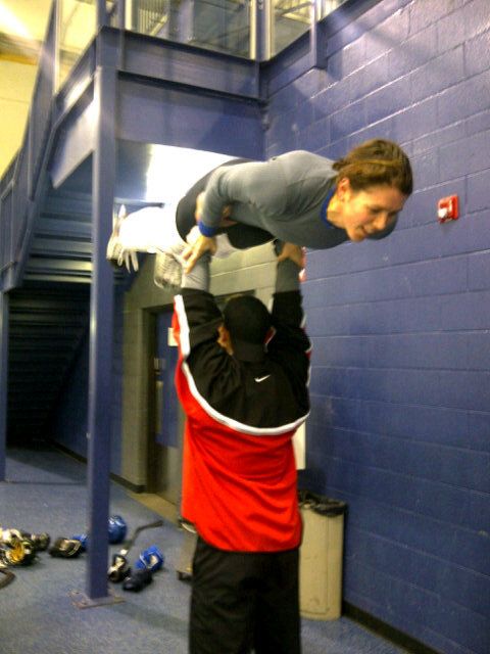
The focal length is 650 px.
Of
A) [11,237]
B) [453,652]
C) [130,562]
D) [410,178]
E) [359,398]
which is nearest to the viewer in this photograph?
[410,178]

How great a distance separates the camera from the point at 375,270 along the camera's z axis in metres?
3.30

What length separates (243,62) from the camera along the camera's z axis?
4188mm

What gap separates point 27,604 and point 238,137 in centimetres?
307

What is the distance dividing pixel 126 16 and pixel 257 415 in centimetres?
298

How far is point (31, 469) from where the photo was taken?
7750 millimetres

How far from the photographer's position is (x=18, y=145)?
1046cm

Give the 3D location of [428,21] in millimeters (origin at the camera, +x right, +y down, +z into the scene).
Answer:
(844, -1403, 2990)

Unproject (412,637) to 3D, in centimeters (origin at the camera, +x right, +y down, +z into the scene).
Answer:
(79, 145, 304)

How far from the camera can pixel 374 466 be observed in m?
3.30

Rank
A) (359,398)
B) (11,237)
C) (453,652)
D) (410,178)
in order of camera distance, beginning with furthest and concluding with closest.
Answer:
(11,237) > (359,398) > (453,652) > (410,178)

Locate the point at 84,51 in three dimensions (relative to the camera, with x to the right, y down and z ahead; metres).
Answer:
(-0.99, -1.70, 4.01)

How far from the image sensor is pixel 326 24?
3646mm

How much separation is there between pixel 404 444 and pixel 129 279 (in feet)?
14.4

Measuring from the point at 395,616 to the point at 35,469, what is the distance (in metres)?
5.63

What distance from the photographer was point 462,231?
9.20 ft

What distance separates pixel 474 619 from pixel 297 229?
6.38 feet

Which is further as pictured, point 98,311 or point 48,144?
point 48,144

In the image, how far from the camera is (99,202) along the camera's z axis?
3709 mm

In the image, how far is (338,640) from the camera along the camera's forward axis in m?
3.21

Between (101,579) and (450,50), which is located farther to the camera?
(101,579)

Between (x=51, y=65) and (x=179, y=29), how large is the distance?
3.29 ft

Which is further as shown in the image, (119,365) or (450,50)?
(119,365)
